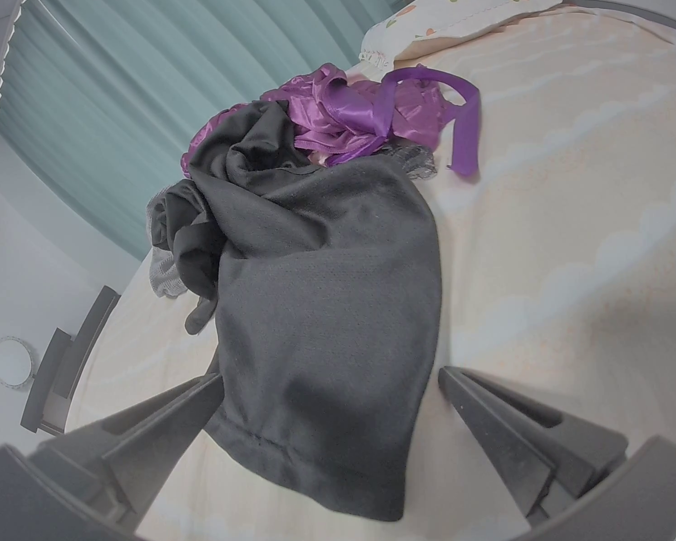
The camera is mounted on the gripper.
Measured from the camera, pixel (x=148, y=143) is 121.8 cm away.
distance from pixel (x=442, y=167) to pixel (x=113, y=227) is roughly 291.3 cm
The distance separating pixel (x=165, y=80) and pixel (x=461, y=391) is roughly 179.7 cm.
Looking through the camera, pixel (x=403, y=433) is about 7.3 cm away.
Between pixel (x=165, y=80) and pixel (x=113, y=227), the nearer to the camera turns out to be pixel (x=165, y=80).
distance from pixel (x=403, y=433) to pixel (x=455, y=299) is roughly 5.7 cm
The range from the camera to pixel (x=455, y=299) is 9.6 cm.
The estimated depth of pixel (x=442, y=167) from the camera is 14.5 cm.
